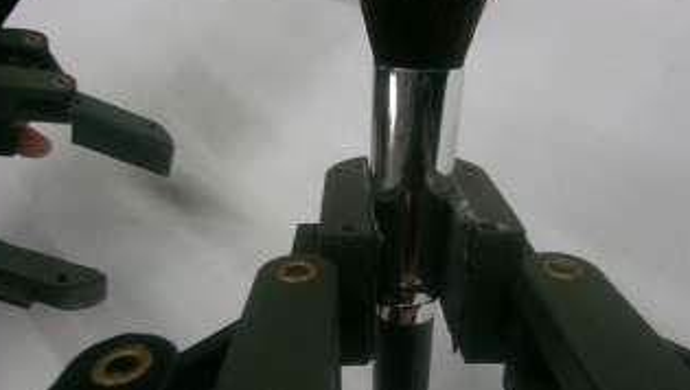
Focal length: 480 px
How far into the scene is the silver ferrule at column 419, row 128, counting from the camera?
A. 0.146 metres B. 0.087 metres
B
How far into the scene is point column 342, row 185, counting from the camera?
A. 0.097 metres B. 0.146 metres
A
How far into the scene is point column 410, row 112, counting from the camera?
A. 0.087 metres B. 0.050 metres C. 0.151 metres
A
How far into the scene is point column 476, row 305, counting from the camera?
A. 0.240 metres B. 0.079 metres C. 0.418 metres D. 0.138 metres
B
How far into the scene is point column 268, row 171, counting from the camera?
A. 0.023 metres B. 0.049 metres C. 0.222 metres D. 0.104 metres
C
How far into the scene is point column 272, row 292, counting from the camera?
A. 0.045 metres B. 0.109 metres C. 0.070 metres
C
